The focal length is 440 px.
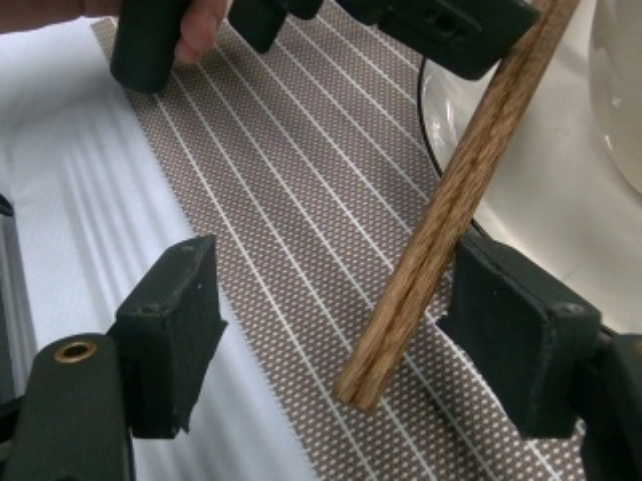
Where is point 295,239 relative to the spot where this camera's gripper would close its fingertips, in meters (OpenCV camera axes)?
(-0.012, -0.007, 0.038)

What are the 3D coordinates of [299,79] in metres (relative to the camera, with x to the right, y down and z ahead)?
(-0.010, -0.072, 0.194)

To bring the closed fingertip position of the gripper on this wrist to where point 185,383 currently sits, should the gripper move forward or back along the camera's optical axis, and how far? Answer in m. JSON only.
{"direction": "back", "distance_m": 0.038}

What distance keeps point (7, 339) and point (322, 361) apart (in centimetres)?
8.7

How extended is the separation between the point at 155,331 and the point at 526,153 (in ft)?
0.434

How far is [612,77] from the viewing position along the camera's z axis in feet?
0.360

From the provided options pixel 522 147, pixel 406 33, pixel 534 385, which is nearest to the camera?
pixel 534 385

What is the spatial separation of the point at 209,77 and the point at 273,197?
0.082 m

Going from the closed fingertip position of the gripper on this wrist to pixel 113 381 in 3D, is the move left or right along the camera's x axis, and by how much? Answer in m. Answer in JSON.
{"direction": "left", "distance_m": 0.032}

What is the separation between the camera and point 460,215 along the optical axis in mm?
94

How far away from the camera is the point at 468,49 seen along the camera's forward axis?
0.395 feet

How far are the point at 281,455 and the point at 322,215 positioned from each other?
0.256 ft

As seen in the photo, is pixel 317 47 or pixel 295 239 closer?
pixel 295 239

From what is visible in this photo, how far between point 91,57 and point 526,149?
215 mm

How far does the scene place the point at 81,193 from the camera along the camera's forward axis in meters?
0.174

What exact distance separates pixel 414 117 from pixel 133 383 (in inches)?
5.69

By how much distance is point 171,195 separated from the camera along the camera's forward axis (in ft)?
0.552

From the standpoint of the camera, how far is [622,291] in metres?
0.120

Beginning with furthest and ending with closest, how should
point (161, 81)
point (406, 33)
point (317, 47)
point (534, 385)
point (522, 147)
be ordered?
point (317, 47)
point (161, 81)
point (522, 147)
point (406, 33)
point (534, 385)

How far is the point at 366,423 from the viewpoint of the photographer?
4.66 inches

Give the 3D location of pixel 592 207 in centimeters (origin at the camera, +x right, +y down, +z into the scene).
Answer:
(8.2, -1.0, 13.6)

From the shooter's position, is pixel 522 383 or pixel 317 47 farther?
pixel 317 47

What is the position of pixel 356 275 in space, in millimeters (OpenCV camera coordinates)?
(11, 11, 141)

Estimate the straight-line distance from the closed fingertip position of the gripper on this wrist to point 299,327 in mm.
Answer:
31

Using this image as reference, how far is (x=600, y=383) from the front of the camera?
0.066 metres

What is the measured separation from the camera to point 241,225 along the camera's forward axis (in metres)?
0.156

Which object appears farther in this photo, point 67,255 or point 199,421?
point 67,255
